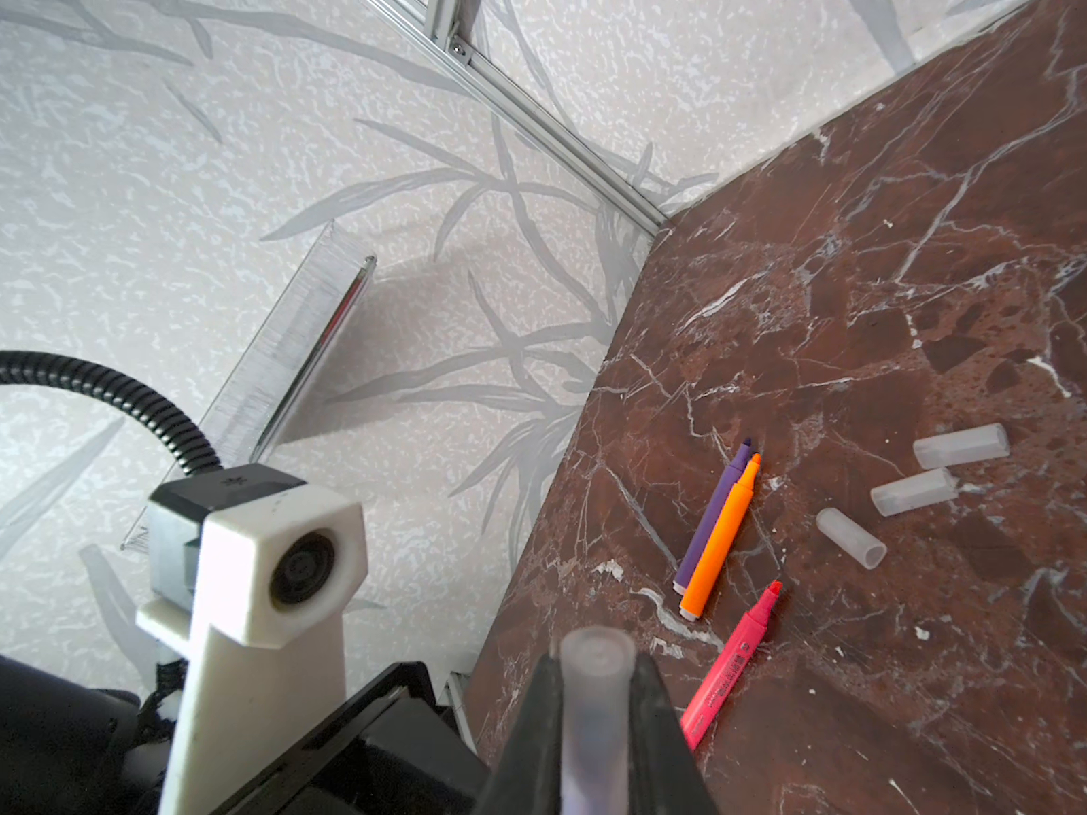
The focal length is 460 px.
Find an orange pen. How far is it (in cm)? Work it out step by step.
Location: (739, 494)
Endpoints: (686, 619), (757, 454)
Size in the image = √((757 - 686)² + (619 - 454)²) = 180 px
Real size ≈ 12.4 cm
Depth = focal length · real size / size in the image = 460 · 12.4 / 180 = 31.7 cm
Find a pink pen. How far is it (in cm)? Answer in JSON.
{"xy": [699, 715], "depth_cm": 29.2}
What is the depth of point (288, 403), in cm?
49.2
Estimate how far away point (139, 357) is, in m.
0.510
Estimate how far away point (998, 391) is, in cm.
23.8
